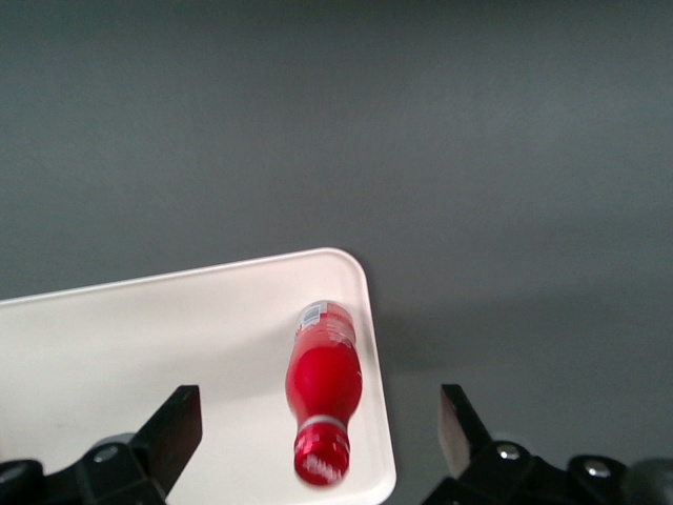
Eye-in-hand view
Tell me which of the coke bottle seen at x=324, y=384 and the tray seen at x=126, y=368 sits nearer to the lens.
coke bottle
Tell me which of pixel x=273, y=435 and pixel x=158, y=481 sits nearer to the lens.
pixel x=158, y=481
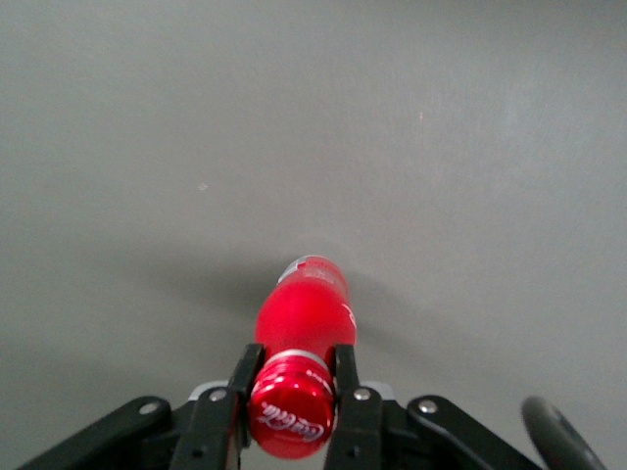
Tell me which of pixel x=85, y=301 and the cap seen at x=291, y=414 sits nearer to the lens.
cap seen at x=291, y=414
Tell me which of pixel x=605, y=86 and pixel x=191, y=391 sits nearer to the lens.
pixel x=605, y=86
